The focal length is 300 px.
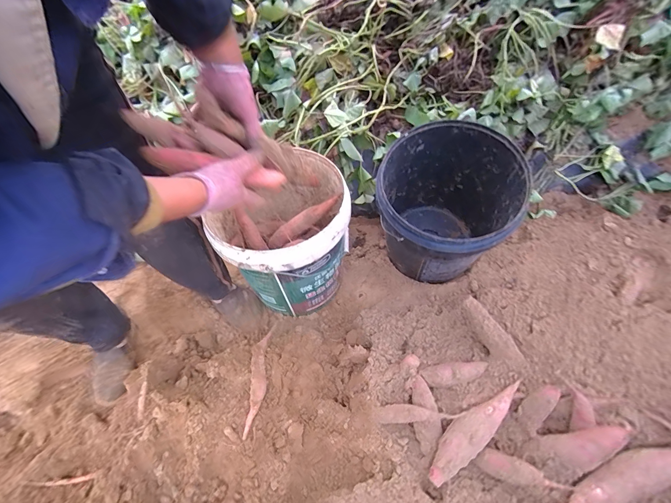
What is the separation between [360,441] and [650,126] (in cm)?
120.0

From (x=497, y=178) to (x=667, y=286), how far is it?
537mm

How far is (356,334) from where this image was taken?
770 millimetres

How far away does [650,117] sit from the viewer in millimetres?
925

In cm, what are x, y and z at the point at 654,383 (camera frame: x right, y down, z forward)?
(61.5, 25.5, 58.9)

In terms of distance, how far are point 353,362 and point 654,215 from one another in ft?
3.37

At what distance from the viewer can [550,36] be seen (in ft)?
2.76

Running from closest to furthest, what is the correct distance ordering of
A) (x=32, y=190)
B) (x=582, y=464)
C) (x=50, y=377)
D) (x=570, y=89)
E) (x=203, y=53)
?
(x=32, y=190) < (x=203, y=53) < (x=582, y=464) < (x=50, y=377) < (x=570, y=89)

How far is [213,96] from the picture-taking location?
46.4 centimetres

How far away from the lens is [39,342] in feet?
2.77

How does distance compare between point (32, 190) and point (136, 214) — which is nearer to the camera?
point (32, 190)

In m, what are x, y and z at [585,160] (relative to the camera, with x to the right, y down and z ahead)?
(0.749, -0.273, 0.915)

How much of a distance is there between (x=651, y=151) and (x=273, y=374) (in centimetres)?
122.7

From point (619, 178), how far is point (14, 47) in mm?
1260

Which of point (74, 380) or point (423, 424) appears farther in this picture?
point (74, 380)

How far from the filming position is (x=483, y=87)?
87.8 centimetres

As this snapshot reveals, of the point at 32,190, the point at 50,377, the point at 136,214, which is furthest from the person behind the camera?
the point at 50,377

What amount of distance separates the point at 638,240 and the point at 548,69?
555mm

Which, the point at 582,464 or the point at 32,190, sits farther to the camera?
the point at 582,464

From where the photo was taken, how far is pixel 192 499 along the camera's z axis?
60.9 centimetres

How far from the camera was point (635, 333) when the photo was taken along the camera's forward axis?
650 mm

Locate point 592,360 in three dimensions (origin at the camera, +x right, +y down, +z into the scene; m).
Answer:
(0.535, 0.227, 0.634)

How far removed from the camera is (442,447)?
1.813ft
